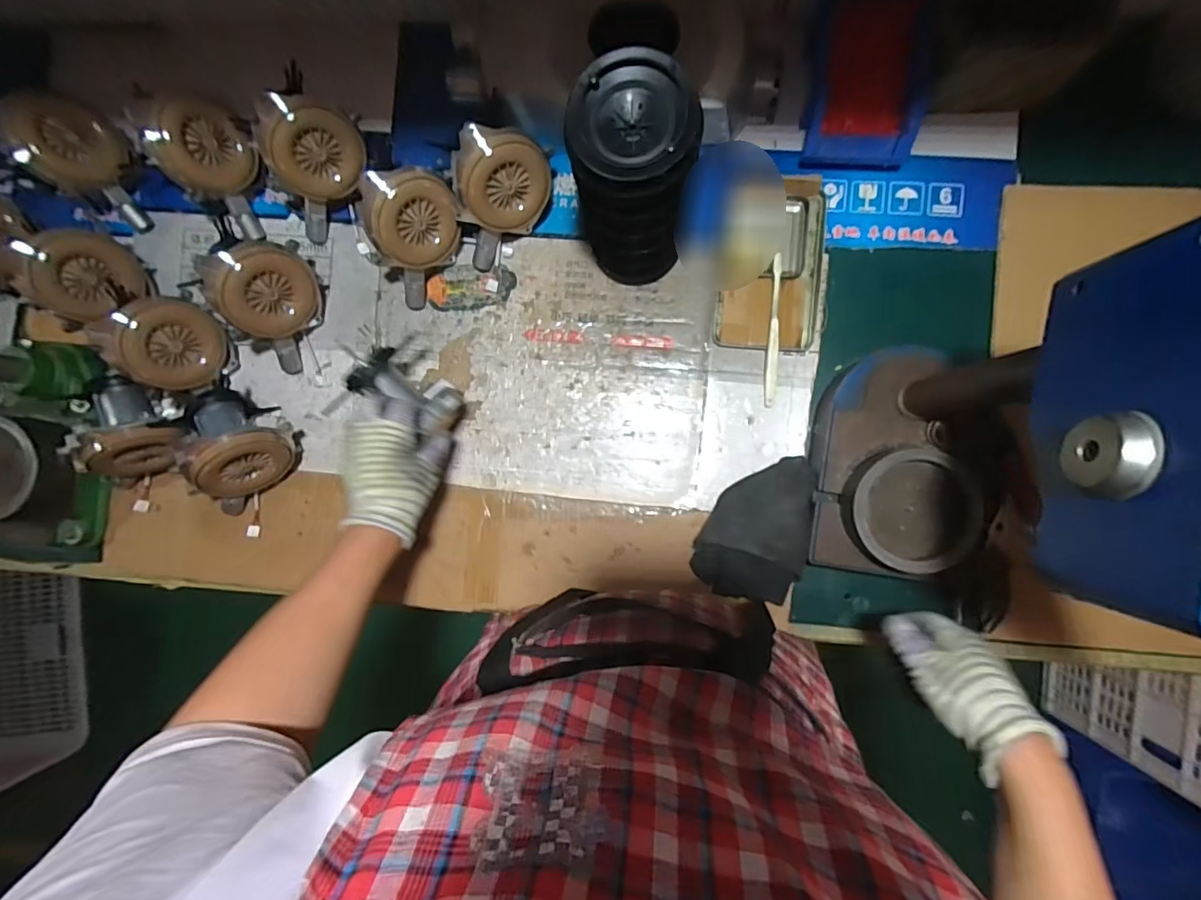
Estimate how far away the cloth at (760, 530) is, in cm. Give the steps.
Edge pixels: (780, 459), (780, 605)
Real size ≈ 16.4 cm
Apparent size = 605 − 459 = 146 px
Focal length ≈ 510 px
Distance from the camera = focal length × real size / apparent size = 510 × 16.4 / 146 = 57.3 cm
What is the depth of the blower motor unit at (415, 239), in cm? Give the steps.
Edge pixels: (359, 182), (426, 294)
Real size ≈ 14.9 cm
Apparent size = √((426 − 359)² + (294 − 182)²) = 131 px
Distance from the camera = focal length × real size / apparent size = 510 × 14.9 / 131 = 58.0 cm
